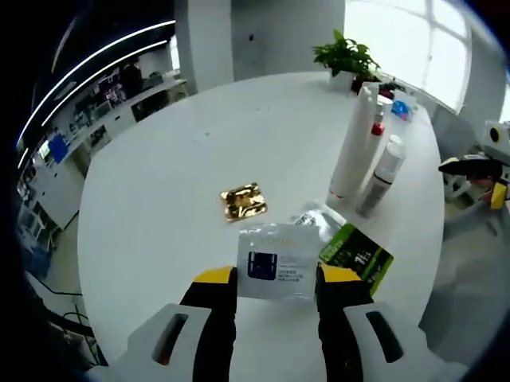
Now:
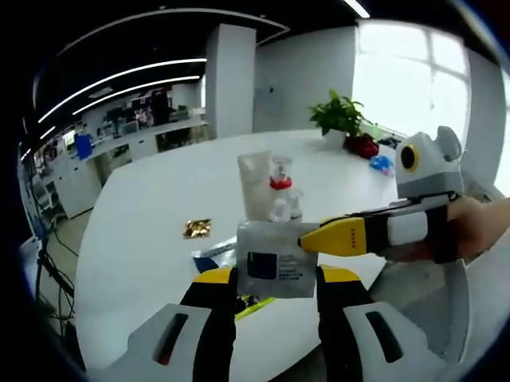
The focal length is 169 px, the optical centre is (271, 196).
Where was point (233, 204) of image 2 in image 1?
[277, 158]
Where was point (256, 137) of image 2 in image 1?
[254, 81]
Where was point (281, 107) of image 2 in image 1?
[264, 53]
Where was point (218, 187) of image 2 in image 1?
[242, 139]
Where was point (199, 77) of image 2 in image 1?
[167, 41]
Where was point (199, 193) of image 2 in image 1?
[220, 152]
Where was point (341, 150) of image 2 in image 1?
[349, 92]
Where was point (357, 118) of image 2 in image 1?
[367, 61]
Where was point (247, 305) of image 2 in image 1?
hidden
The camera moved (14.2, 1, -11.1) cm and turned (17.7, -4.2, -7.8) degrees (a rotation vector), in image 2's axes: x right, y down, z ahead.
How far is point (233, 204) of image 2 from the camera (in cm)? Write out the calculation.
In image 1: (277, 158)
Lens distortion: small
Without the rotation = (277, 158) rotated by (-17.7, 4.2, 7.8) degrees = (291, 213)
Shift in x = 291 − 233 = 58 px
Pixels from centre = 291 − 271 = 20 px
Depth = (focal length × move right − pixels from centre × move ahead) ÷ shift = (169 × 14.2 − 20 × (-11.1)) ÷ 58 = (2399.8 − (-222)) ÷ 58 = 2621.8 ÷ 58 = 45.2 cm
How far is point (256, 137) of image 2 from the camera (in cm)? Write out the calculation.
In image 1: (254, 81)
Lens distortion: too large to triangulate
Depth by eye ≈ 117.2 cm
